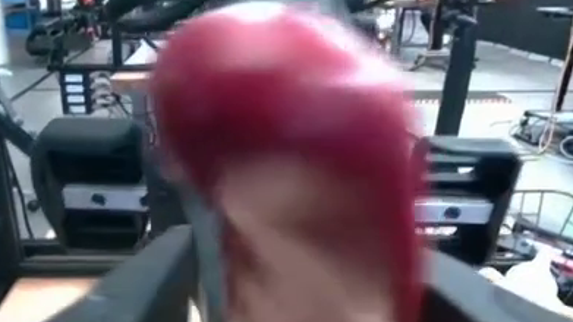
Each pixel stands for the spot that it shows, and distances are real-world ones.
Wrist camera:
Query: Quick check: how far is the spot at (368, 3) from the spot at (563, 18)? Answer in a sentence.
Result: The vector from the spot at (368, 3) to the spot at (563, 18) has a length of 4561 mm.
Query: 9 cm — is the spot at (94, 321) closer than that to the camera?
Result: yes
